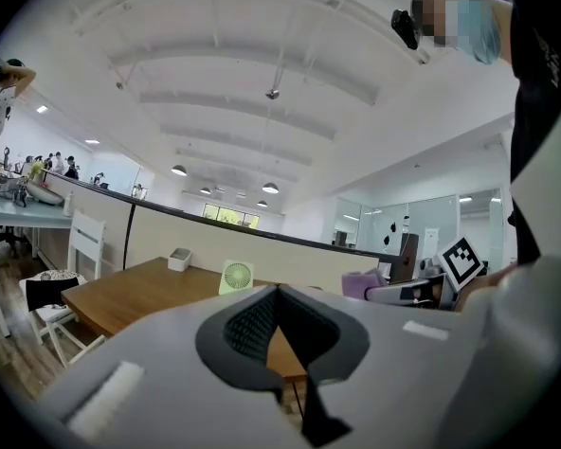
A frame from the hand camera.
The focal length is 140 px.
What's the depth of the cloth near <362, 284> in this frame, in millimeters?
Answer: 216
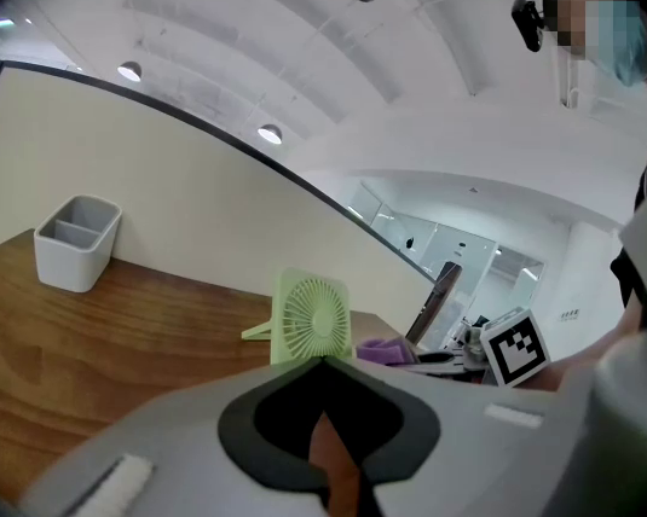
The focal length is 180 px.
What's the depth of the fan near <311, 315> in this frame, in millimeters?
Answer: 206
